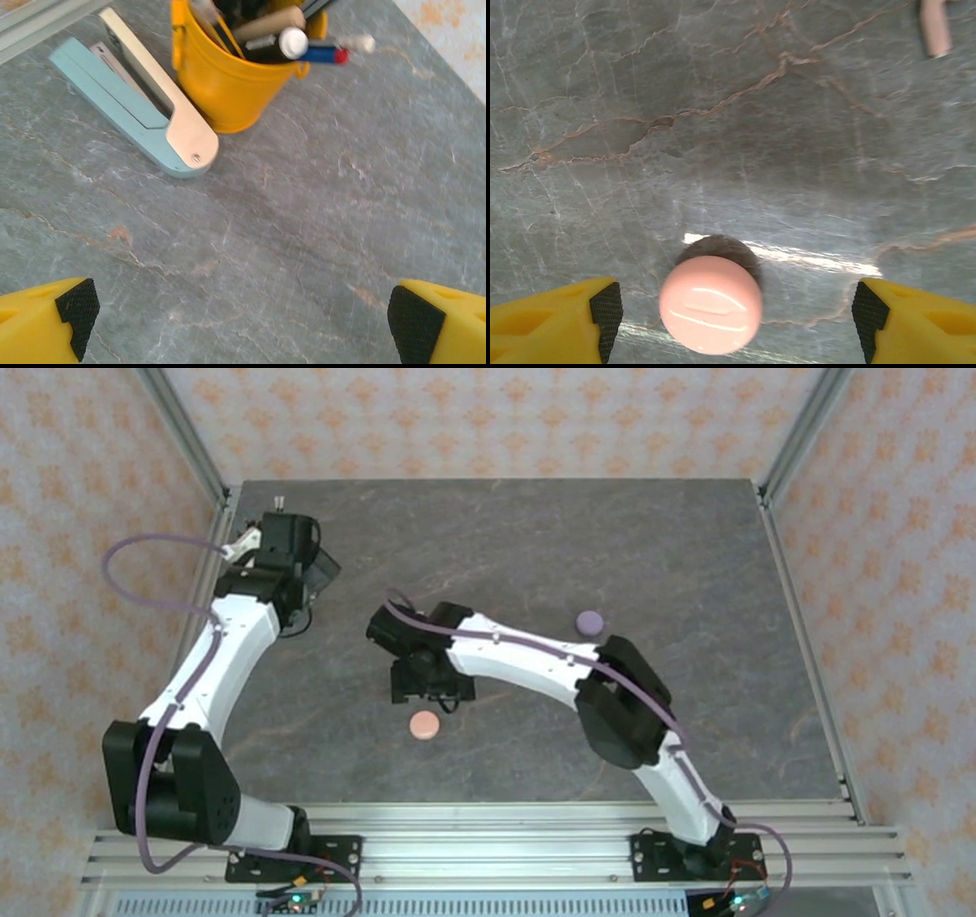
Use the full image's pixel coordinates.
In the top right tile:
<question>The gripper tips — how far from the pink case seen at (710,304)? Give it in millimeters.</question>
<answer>47 mm</answer>
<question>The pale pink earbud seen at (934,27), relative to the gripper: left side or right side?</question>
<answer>Right</answer>
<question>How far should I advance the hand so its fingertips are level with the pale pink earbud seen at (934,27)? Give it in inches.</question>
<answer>2.0 in</answer>
